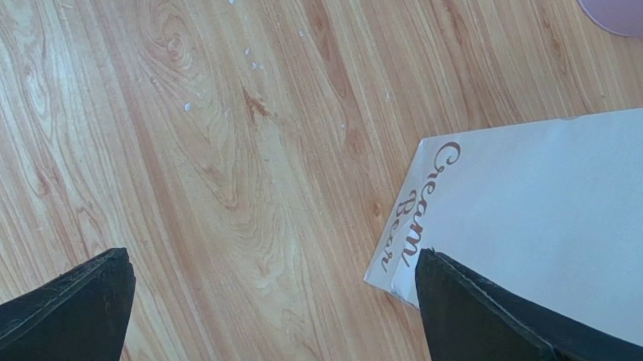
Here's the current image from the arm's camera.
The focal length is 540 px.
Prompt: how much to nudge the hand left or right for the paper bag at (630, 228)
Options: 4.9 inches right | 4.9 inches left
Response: 4.9 inches right

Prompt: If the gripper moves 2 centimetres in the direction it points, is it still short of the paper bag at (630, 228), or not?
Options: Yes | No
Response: Yes

